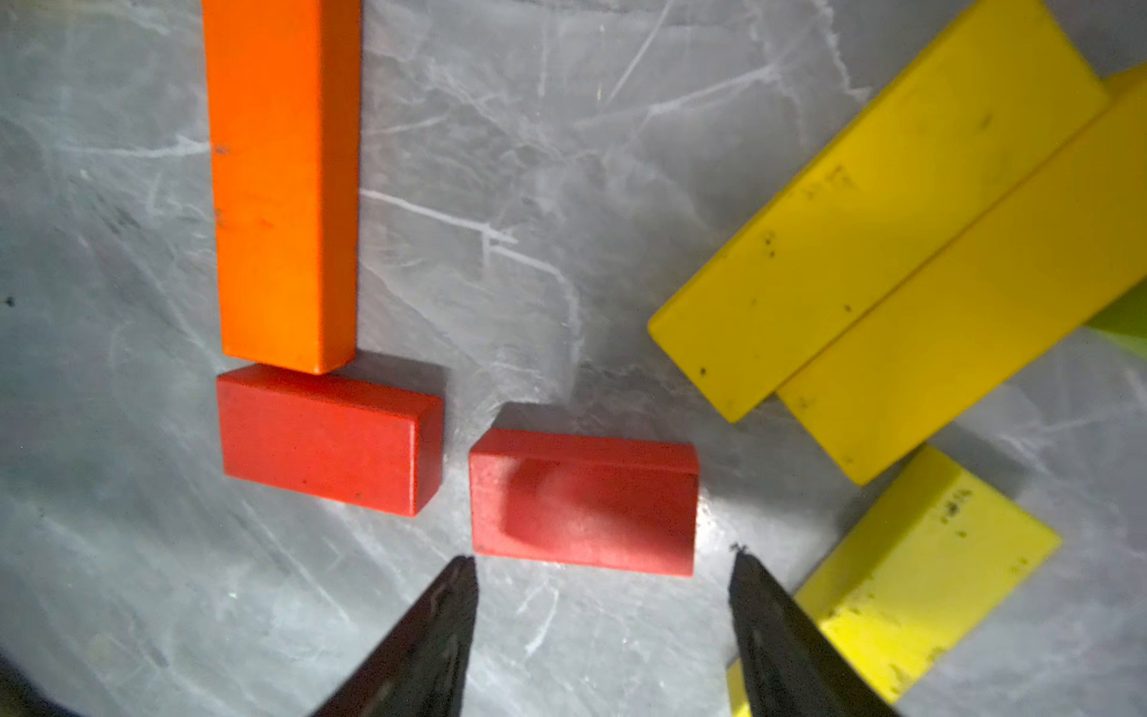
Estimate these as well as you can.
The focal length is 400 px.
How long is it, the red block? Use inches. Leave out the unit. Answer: 2.4
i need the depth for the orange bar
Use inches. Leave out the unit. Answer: 3.8
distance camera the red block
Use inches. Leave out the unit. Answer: 4.3
